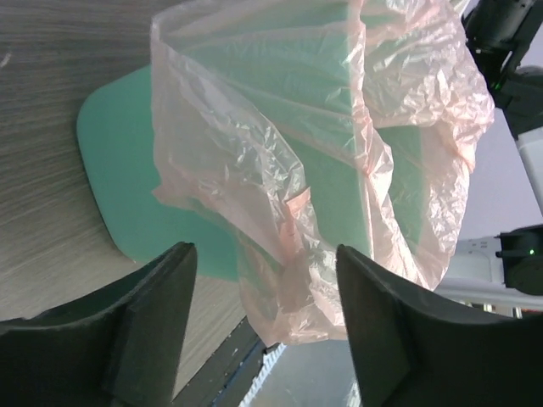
nearer the camera, the point at <434, 54> or the point at <110, 148>: the point at <434, 54>
depth gap the point at <527, 274> vs the point at <80, 14>: 16.4 cm
the point at <158, 251> observed depth: 29.0 cm
the point at <286, 252> camera range: 16.8 cm
distance from camera to the point at <237, 153>: 16.5 cm
the point at <527, 274>–the point at <110, 148> distance: 55.2 cm
